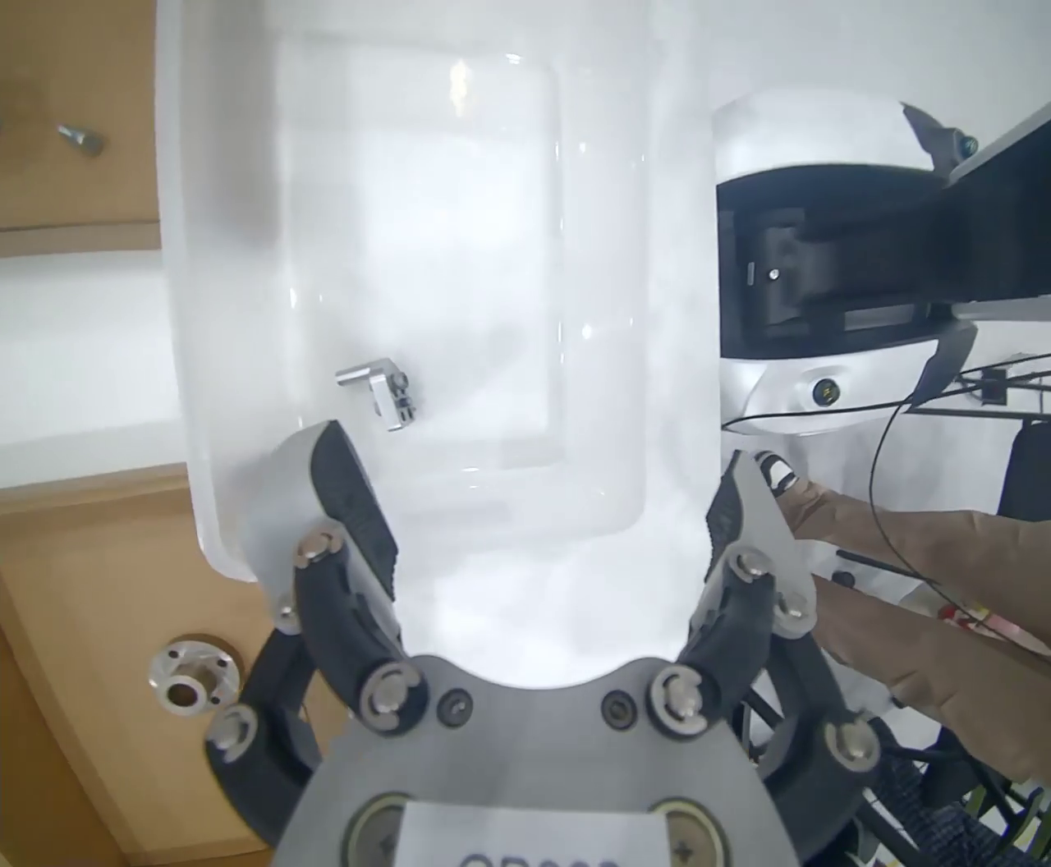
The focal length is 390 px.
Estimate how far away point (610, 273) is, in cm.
28.6
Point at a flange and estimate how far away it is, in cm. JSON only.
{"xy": [185, 678], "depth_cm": 23.7}
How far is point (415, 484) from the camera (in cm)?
26.6
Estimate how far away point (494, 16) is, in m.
0.236
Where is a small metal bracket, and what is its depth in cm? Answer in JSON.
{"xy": [383, 393], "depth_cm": 23.2}
